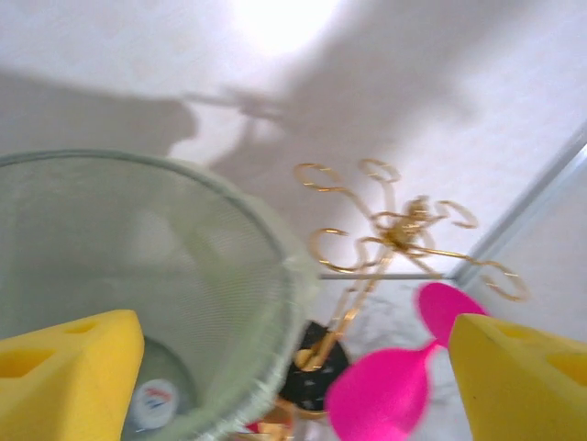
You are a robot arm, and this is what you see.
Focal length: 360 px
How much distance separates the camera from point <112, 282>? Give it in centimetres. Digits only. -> 39.9
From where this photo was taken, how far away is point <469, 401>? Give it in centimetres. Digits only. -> 8.6
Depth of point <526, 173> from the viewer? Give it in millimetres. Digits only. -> 693
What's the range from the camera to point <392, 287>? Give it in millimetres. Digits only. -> 768
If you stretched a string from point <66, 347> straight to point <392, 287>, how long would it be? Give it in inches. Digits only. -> 29.6
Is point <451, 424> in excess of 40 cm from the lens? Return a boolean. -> true
